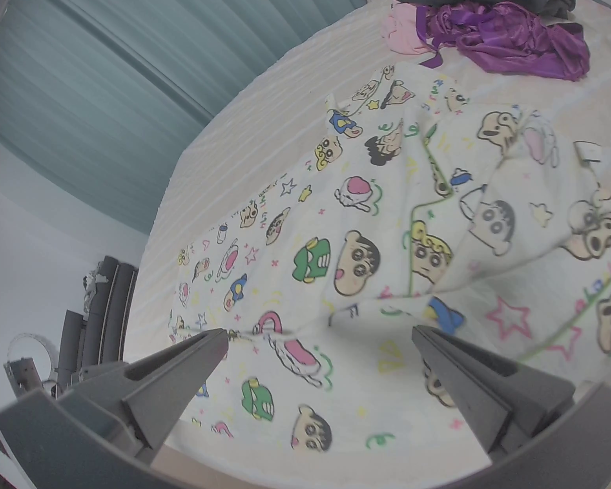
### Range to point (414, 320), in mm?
That's 120 millimeters.

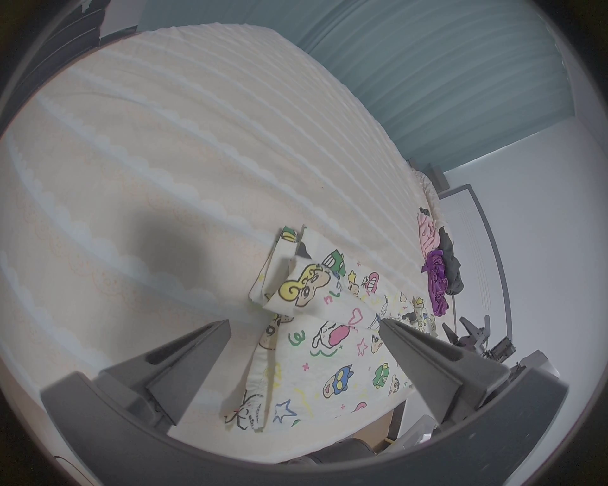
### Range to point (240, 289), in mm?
That's 138 millimeters.

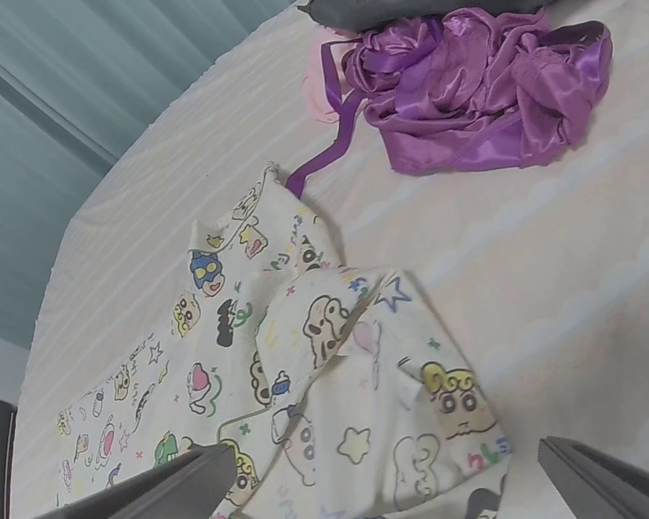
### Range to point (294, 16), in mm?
That's 817 millimeters.

